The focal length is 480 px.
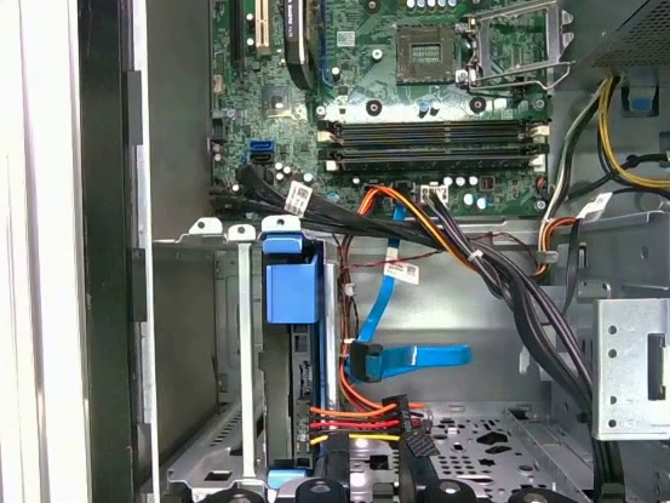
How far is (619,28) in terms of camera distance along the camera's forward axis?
265mm

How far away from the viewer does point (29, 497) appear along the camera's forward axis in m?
0.390

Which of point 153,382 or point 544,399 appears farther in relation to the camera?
point 544,399

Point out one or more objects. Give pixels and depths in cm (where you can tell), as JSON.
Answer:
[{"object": "drive cage", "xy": [198, 376], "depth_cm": 31.7}, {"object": "motherboard", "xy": [434, 109], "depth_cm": 35.0}, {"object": "flat blue data cable", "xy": [428, 358]}]

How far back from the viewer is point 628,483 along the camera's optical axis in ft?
0.764

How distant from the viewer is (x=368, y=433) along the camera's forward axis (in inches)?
8.50

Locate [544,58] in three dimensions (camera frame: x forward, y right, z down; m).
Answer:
(0.345, 0.151, -0.139)

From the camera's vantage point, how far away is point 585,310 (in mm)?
289

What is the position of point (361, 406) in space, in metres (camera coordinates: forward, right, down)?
(0.271, 0.015, 0.089)

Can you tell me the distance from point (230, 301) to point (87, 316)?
17.1 centimetres

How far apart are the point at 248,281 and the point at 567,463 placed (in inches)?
8.08

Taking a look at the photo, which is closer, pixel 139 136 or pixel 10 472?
pixel 139 136

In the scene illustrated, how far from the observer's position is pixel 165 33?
0.916 ft

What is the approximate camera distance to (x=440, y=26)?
1.158ft

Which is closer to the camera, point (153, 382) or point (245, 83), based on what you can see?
point (153, 382)

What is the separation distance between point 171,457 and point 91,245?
118 millimetres

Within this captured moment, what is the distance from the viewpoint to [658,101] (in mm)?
352

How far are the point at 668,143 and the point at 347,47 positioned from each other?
0.248 metres
